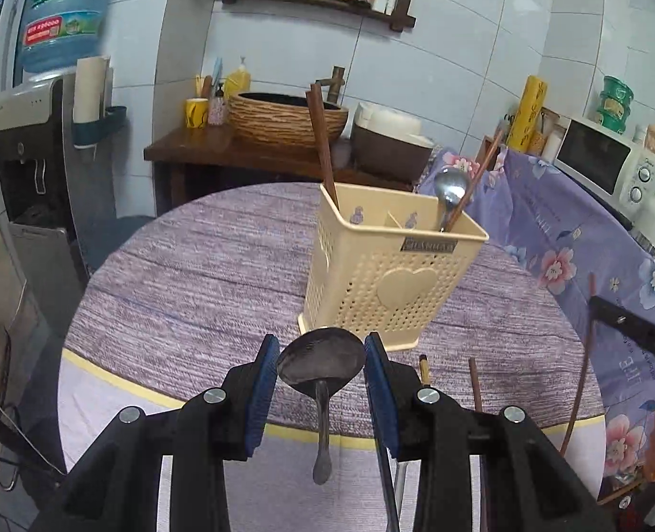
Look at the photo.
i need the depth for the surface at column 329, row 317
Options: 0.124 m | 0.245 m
0.245 m
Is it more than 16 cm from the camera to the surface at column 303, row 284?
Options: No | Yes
Yes
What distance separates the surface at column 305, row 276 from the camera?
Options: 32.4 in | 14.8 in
14.8 in
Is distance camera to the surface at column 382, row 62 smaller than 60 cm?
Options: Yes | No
No
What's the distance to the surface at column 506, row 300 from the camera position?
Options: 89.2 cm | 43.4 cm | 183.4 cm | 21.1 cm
43.4 cm
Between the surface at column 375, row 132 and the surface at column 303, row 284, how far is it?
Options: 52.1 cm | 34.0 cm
52.1 cm
